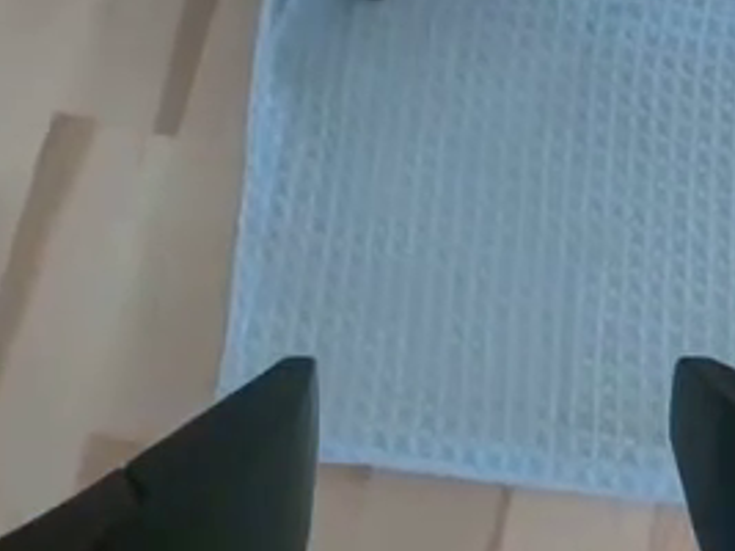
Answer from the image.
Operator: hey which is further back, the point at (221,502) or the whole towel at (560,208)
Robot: the whole towel at (560,208)
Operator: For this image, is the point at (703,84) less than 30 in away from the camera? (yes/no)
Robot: yes
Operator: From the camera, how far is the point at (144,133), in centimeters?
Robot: 30.6 cm
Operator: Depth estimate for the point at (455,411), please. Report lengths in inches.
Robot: 11.1 in
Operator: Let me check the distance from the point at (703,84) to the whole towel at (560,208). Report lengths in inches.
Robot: 2.6 in
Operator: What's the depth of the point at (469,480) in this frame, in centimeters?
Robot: 27.9 cm
